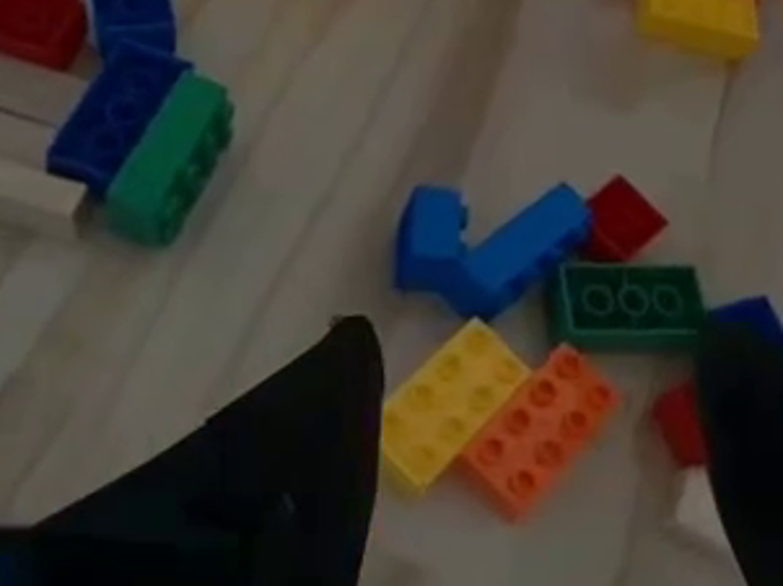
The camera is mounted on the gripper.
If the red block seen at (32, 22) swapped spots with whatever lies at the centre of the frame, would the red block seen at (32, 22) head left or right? right
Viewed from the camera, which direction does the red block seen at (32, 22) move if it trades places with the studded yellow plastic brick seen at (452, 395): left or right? right
